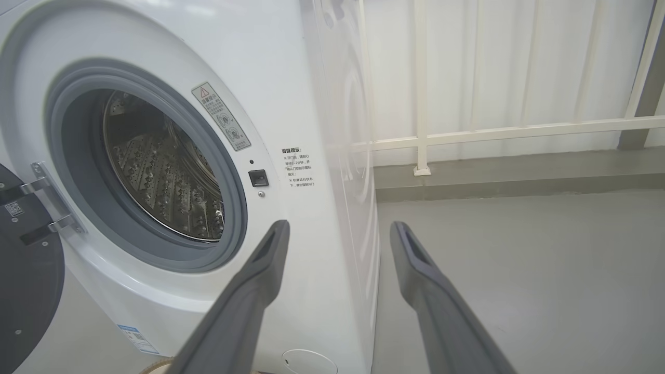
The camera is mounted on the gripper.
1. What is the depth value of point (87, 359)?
24.3 in, roughly.
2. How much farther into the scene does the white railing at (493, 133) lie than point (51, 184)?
About 21.6 in further away.
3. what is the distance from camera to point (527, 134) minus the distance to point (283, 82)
It's 27.0 in deeper.
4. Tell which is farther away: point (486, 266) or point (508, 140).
Point (508, 140) is further away.
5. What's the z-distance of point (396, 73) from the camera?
37.3 in.
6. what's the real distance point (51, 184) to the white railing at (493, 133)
47.6 in
